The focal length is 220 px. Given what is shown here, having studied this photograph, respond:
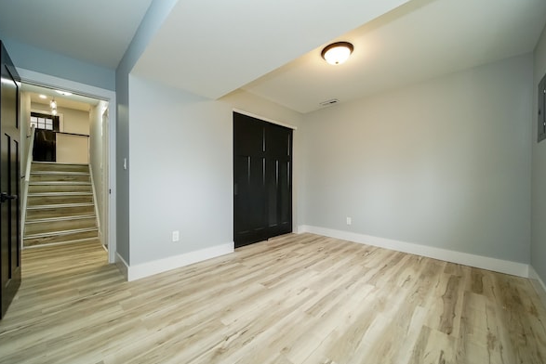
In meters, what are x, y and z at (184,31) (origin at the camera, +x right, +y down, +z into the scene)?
(-0.66, -1.12, 1.58)

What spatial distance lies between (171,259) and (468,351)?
2.69m

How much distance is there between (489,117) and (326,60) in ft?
6.78

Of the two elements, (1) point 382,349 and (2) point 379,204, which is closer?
(1) point 382,349

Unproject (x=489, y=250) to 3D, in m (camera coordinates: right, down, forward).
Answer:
(2.57, 0.81, 2.67)

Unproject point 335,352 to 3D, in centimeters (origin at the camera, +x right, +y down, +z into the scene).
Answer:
(38, 105, 134)

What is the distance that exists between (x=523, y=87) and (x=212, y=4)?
333cm

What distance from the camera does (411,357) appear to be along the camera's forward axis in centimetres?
133

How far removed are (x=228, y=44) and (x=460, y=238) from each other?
348 centimetres

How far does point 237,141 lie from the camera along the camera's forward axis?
3393 millimetres

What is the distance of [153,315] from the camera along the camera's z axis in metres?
1.67

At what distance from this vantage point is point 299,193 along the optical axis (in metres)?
4.47

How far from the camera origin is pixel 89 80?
2477 millimetres

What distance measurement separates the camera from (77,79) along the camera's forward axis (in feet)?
7.84

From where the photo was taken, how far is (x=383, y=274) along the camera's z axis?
8.18 feet

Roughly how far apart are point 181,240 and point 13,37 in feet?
8.69

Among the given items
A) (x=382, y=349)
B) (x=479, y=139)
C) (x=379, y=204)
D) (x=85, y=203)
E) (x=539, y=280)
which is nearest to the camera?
(x=382, y=349)

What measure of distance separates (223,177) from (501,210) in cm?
343

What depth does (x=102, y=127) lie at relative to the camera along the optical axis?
11.5ft

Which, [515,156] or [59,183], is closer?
[515,156]

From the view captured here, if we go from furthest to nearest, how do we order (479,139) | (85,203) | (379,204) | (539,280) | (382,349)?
1. (85,203)
2. (379,204)
3. (479,139)
4. (539,280)
5. (382,349)

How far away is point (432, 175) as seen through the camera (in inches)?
120

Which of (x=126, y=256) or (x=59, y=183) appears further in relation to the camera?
(x=59, y=183)
